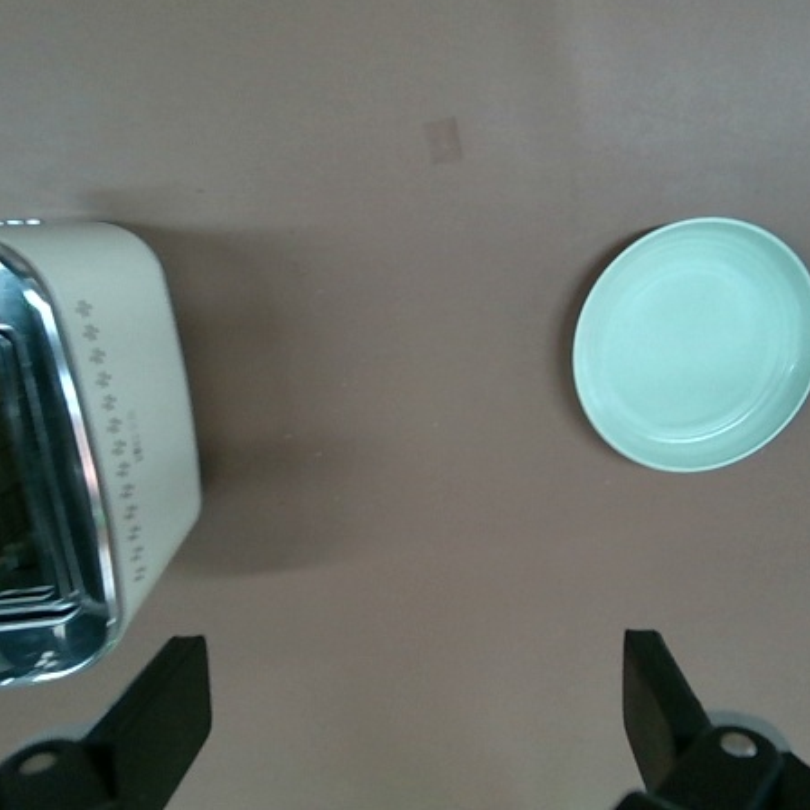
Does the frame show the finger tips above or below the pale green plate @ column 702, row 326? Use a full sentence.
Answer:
The finger tips appear below the pale green plate @ column 702, row 326 in the frame.
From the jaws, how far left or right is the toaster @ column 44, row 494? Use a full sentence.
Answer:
Measured sideways from the fingers, the position of the toaster @ column 44, row 494 is 21 cm left.
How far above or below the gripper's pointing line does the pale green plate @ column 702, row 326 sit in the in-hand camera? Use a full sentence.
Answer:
In the tool frame, the up-or-down offset from the tool line to the pale green plate @ column 702, row 326 is 7 cm up.
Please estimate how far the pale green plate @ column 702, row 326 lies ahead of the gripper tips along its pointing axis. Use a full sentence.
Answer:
To be level with the pale green plate @ column 702, row 326, the gripper must still advance 39 cm.
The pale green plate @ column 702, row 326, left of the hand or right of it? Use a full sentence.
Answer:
Measured against the claw, the pale green plate @ column 702, row 326 lies right.
